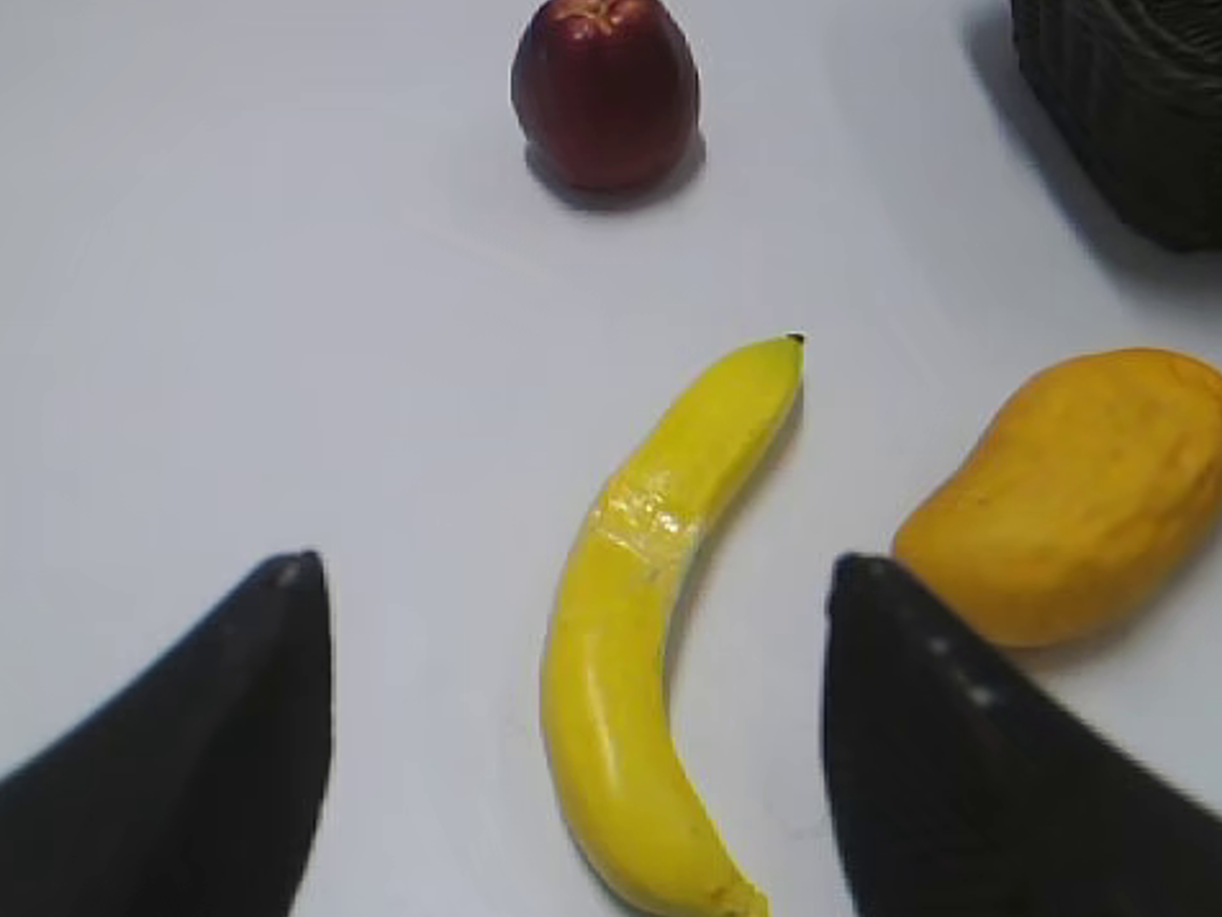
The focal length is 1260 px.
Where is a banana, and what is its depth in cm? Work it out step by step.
Pixel: (655, 630)
Opposite edges: (650, 914), (679, 396)
Apparent size = sqrt((679 - 650)^2 + (914 - 396)^2) = 519 px
Actual size: about 14.9 cm
Depth = focal length * actual size / apparent size = 1260 * 14.9 / 519 = 36.2 cm
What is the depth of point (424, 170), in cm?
51.7
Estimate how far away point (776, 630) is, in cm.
36.8
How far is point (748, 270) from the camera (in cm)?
46.8
